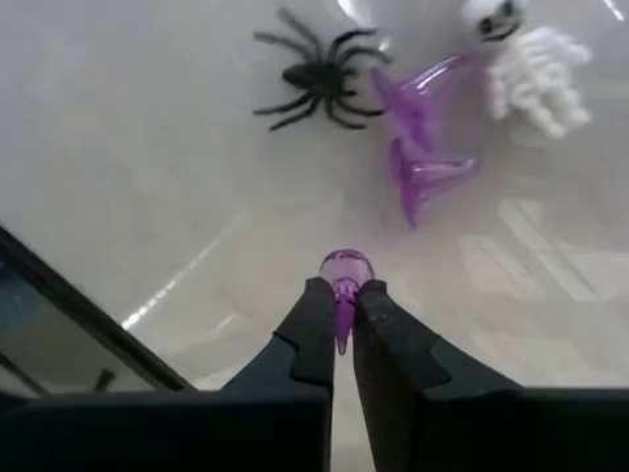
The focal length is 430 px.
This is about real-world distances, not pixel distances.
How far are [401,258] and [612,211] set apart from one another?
5.4cm

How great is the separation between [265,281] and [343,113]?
0.197 feet

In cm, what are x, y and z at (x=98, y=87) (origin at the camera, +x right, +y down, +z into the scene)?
(-6.2, -4.3, 12.2)

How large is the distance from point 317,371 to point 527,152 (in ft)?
0.250

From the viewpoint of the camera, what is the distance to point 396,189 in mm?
113

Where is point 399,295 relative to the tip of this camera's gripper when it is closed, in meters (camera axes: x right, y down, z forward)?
(0.015, 0.000, 0.021)

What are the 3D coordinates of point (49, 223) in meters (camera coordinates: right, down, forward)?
(-0.094, -0.004, 0.150)

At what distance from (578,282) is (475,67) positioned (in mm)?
65

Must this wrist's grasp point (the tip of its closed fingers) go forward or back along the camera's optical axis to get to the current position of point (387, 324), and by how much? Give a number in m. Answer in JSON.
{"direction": "back", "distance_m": 0.028}

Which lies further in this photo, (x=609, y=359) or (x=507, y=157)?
(x=609, y=359)

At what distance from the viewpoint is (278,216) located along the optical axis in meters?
0.127

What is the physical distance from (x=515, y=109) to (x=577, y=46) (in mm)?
17

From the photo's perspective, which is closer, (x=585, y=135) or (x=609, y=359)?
(x=585, y=135)

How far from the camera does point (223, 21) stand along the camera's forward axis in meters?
0.105

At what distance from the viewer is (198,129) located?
0.120 metres

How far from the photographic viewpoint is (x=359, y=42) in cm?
10.1

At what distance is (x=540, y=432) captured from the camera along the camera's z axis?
0.036 metres

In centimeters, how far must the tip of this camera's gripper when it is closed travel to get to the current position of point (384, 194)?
3.1

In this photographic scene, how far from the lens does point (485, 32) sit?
9.3 cm

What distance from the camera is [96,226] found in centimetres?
14.5

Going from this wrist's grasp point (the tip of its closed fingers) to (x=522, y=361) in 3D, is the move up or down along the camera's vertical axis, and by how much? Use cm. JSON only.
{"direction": "down", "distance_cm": 2.0}

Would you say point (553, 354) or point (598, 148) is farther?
point (553, 354)

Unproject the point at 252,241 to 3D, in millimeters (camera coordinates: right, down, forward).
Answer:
(-19, 2, 133)

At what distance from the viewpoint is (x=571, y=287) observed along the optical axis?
11.7cm

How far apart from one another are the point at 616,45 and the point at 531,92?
0.059ft
